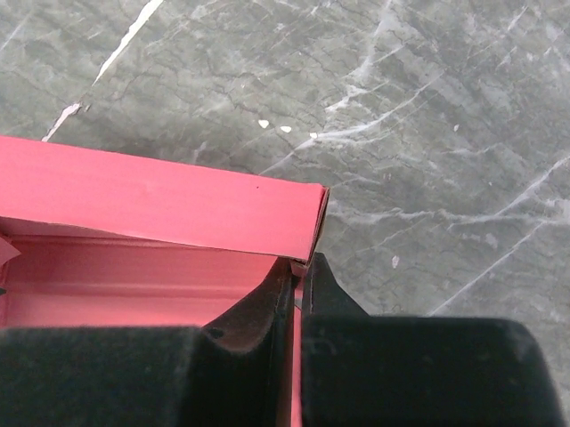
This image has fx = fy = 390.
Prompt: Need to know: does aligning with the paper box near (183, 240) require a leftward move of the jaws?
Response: Yep

